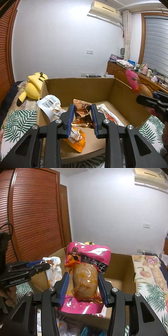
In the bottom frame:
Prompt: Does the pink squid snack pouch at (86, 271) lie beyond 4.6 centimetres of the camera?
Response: Yes.

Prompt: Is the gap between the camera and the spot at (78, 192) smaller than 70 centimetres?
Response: No.

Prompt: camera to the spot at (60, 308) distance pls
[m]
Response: Approx. 0.072 metres.

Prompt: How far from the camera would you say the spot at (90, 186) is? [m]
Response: Approx. 1.453 metres.

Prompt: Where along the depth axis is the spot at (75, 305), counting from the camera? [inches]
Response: Approx. 3.0 inches.

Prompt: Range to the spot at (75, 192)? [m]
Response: Approx. 1.673 metres.

